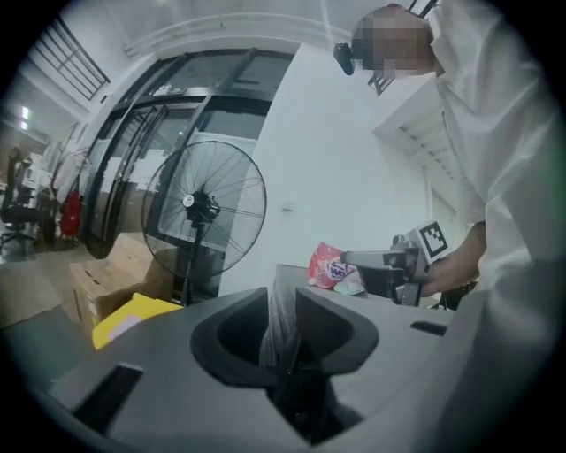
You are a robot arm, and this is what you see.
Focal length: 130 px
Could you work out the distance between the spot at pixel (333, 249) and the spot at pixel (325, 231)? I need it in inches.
22.3 in
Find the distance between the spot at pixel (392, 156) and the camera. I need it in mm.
1280 mm
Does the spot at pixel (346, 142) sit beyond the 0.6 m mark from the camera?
yes
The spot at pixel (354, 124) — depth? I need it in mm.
1210 mm
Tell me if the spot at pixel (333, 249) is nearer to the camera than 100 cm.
yes
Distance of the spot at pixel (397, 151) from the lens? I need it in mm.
1309 mm
